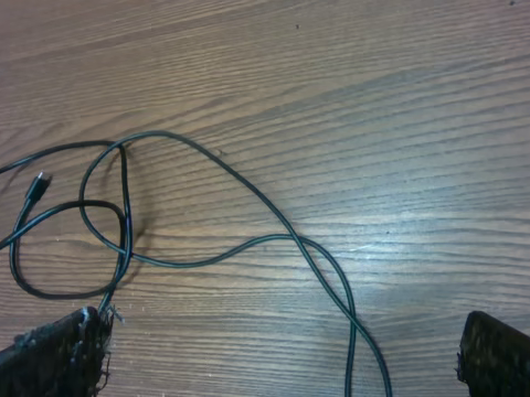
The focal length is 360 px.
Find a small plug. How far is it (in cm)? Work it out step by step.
Pixel: (41, 182)
Opposite edges: (31, 200), (46, 173)
Span in pixels = sqrt((46 - 31)**2 + (200 - 173)**2) = 31 px
Actual span ~ 3.0 cm
Depth = focal length * actual span / span in pixels = 360 * 3.0 / 31 = 34.8 cm
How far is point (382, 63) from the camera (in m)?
0.301
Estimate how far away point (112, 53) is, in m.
0.378
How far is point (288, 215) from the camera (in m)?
0.290
